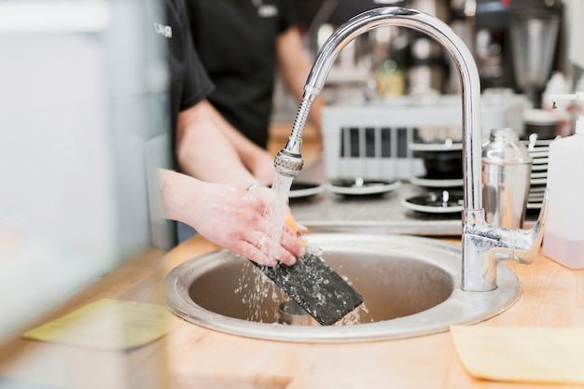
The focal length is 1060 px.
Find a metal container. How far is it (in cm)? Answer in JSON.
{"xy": [506, 178], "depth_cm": 164.5}
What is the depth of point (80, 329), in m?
0.95
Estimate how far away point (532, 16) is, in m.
3.06
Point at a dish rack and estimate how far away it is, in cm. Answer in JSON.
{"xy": [402, 128], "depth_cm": 226.7}
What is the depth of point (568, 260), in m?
1.58
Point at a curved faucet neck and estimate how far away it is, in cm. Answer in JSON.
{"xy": [470, 103], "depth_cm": 143.9}
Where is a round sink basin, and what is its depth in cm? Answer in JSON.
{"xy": [368, 267], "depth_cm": 174.4}
